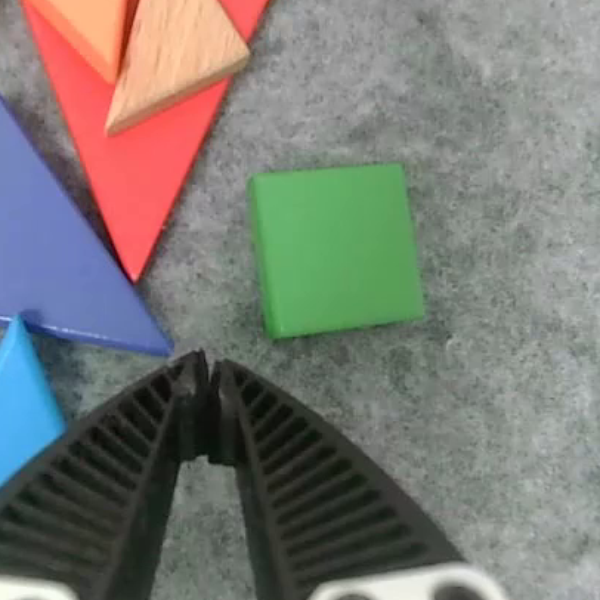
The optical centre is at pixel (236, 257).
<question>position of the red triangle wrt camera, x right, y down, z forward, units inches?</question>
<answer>-0.8, -0.8, 5.5</answer>
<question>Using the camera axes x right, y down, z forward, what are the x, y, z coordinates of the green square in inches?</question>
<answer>0.8, -0.1, 5.5</answer>
